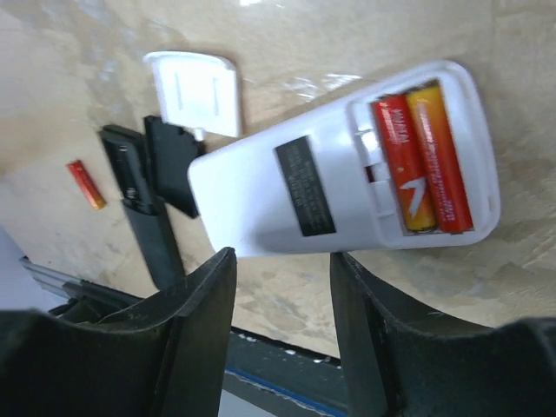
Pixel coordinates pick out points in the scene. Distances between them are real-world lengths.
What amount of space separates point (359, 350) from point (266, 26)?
0.373 ft

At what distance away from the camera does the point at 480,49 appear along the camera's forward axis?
94 mm

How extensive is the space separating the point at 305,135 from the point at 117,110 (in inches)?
5.56

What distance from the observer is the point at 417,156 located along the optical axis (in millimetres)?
107

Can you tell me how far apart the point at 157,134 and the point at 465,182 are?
156mm

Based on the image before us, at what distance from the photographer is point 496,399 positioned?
3.8 cm

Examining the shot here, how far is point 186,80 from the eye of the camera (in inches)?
6.30

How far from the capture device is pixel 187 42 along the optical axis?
14.8cm

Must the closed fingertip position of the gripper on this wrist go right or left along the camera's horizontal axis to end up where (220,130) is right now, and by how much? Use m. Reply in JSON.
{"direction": "left", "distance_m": 0.030}

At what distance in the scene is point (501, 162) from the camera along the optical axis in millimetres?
107

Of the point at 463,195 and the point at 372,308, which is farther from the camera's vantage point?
the point at 463,195

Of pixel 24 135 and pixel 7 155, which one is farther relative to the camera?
pixel 7 155

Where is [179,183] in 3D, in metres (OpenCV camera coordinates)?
(-0.062, -0.018, 0.202)

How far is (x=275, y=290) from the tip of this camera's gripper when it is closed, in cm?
7.8

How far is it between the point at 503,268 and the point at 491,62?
0.075 metres

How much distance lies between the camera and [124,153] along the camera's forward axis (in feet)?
0.694

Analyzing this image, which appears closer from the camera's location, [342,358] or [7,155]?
[342,358]

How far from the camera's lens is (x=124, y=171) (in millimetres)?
226

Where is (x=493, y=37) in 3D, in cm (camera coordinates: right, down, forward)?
(5.6, -4.8, 9.1)

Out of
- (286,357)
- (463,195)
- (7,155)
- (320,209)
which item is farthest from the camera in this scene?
(7,155)

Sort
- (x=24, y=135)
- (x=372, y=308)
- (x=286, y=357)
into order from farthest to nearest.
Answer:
(x=24, y=135)
(x=286, y=357)
(x=372, y=308)

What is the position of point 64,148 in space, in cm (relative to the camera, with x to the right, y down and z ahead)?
(-18.1, -5.3, 27.7)

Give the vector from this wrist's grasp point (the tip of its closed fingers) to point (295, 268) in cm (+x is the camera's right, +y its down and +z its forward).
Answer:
(0.8, 1.3, 4.6)

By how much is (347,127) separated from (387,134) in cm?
1.3

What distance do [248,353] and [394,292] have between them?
228mm

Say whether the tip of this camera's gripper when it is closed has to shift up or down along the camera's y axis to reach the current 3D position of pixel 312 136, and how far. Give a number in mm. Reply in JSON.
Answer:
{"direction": "up", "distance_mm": 45}

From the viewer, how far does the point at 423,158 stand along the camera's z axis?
0.106 meters
